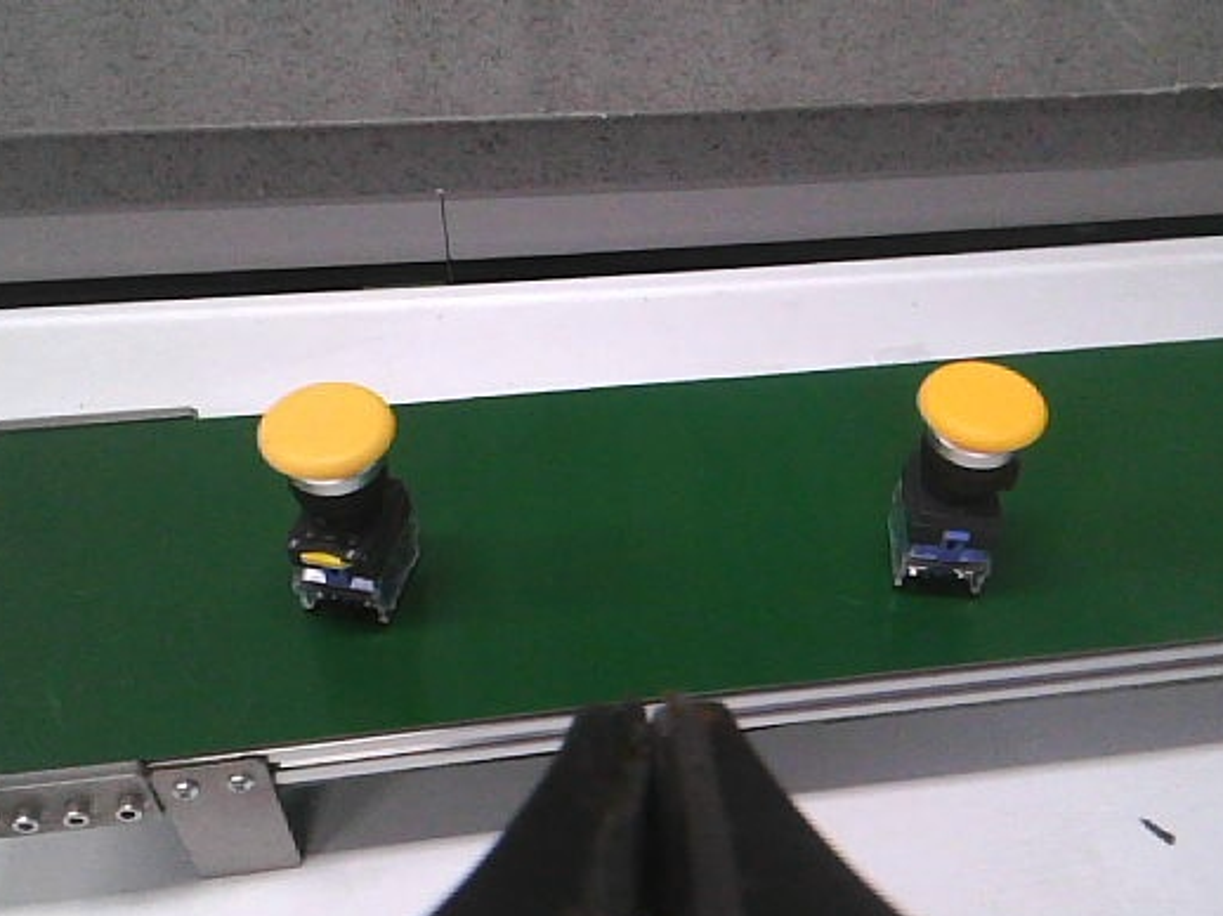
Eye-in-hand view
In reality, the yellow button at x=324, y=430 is 3.8 centimetres wide.
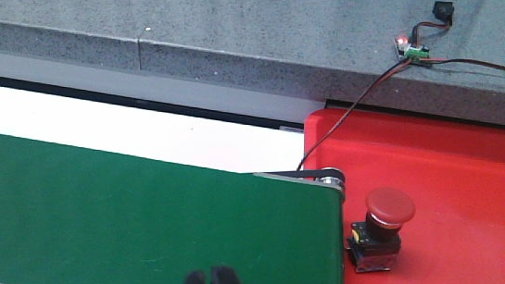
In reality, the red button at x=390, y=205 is 3.7 centimetres wide.
